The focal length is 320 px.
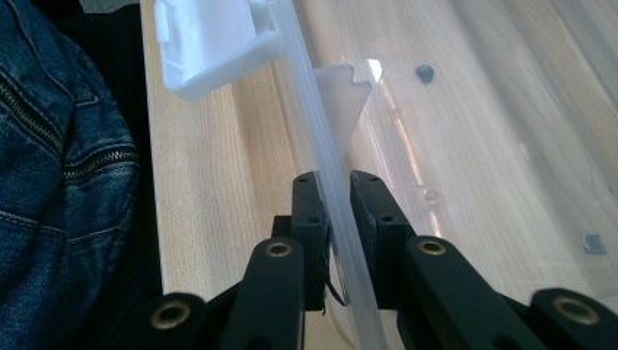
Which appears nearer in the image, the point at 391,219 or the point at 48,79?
the point at 391,219

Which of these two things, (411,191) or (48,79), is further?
(48,79)

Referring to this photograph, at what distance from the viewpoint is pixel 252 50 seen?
0.090m

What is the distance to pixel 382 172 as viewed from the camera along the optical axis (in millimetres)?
183

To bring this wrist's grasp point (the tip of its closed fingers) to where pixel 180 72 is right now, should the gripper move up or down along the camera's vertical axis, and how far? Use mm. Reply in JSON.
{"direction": "up", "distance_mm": 46}

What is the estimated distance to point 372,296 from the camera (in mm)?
73

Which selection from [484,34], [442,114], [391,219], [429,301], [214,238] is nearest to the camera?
[429,301]

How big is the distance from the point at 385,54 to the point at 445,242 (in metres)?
0.172

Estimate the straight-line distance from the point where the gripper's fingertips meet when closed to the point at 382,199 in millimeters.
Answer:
27

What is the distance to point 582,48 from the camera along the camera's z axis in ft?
0.720

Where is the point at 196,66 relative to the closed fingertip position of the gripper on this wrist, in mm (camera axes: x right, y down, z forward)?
(-51, -47, 6)

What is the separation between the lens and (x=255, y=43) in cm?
8.7

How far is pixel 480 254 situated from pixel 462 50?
0.450ft

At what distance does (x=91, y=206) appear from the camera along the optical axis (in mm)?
196

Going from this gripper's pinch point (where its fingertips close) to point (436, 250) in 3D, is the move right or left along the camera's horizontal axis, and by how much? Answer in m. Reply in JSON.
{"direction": "right", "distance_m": 0.020}

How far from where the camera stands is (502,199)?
179mm

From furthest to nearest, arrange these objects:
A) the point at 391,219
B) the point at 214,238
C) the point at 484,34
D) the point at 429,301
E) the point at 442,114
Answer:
the point at 484,34, the point at 442,114, the point at 214,238, the point at 391,219, the point at 429,301

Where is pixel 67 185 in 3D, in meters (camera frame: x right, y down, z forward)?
(-0.148, 0.007, 0.193)

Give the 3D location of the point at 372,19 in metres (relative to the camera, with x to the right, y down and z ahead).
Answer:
(0.045, -0.109, 0.223)

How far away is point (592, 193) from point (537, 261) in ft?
0.189

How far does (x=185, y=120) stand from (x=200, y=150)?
2.3 centimetres

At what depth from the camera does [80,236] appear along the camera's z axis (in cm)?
19.0

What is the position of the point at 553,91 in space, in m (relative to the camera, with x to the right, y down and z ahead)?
(0.160, -0.055, 0.206)

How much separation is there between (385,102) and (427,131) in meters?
0.032

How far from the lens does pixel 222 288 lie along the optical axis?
6.27 inches

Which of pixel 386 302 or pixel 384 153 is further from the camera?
pixel 384 153

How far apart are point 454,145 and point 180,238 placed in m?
0.165
